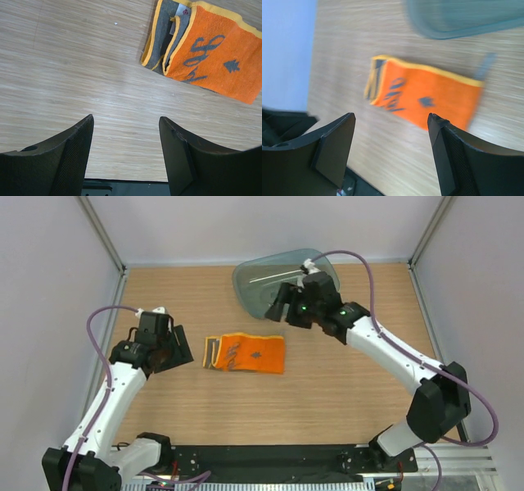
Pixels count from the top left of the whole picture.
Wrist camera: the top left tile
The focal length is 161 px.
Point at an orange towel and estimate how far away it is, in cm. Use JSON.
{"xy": [216, 61], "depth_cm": 29.5}
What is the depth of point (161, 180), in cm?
36.8
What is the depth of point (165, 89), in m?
0.30
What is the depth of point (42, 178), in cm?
6.0
